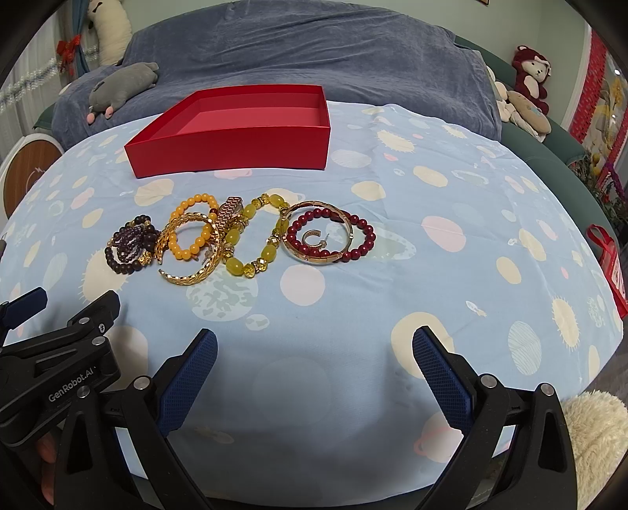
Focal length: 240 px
Can you tell how far point x=380, y=214 is from the camera (centimeters)? Format: JSON
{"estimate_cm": 21.0}
Depth comparison between point x=414, y=327 and point x=311, y=132: which is farther? Format: JSON
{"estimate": "point x=311, y=132"}
Q: distance between point x=325, y=92 and point x=380, y=214 (centimeters)? Format: JSON
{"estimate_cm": 80.0}
